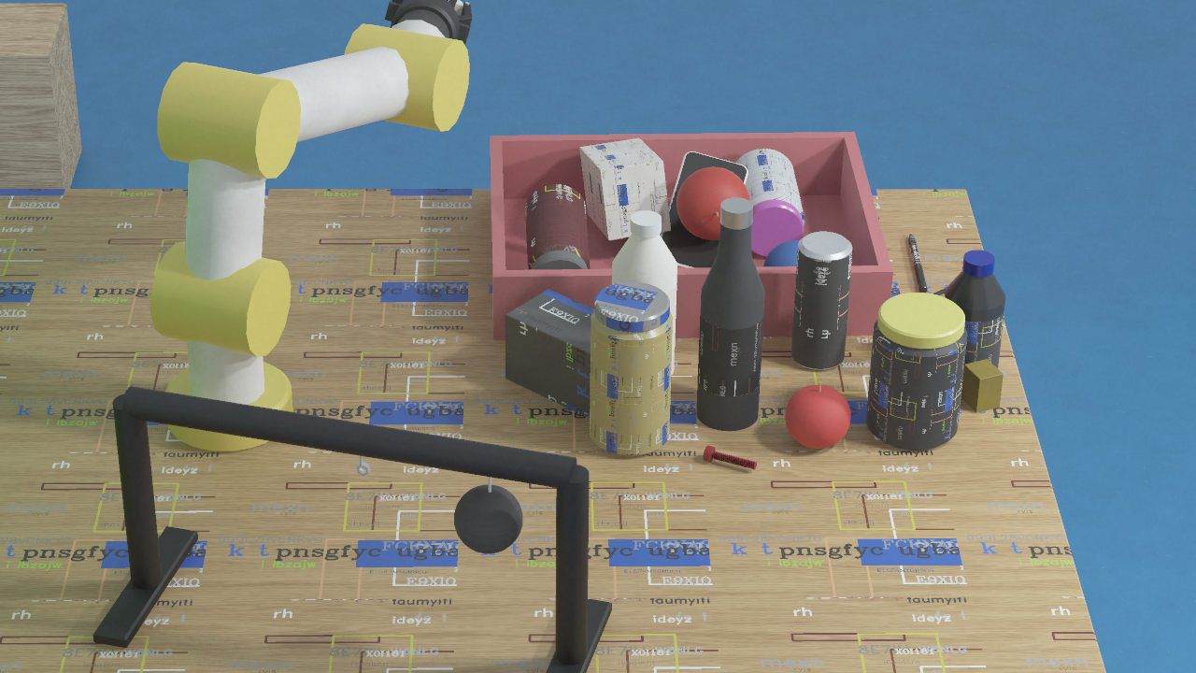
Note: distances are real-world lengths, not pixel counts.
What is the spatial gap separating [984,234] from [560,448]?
184.8cm

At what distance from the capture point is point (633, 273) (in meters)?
2.504

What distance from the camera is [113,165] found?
4.336 meters

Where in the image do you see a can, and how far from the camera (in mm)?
(821,300), 2543 mm

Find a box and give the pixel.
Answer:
[623, 185]

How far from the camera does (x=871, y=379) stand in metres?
2.471

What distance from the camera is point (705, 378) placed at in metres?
2.481

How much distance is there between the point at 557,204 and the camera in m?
2.670

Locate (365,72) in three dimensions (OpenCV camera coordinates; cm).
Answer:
(-22.1, -25.1, 247.9)

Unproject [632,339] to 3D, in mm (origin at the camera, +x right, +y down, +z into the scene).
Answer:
(31, 3, 2385)

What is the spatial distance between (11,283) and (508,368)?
55.1 cm

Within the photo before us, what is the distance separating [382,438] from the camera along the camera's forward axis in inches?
83.25

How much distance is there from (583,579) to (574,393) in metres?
0.402

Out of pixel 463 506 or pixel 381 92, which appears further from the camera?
pixel 381 92

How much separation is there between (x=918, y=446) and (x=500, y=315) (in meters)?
0.445

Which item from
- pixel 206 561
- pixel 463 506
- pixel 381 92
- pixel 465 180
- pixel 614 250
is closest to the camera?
pixel 463 506

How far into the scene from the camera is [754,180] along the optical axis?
9.115ft

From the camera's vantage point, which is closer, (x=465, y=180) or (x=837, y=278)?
(x=837, y=278)

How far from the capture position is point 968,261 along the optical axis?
2.510 metres
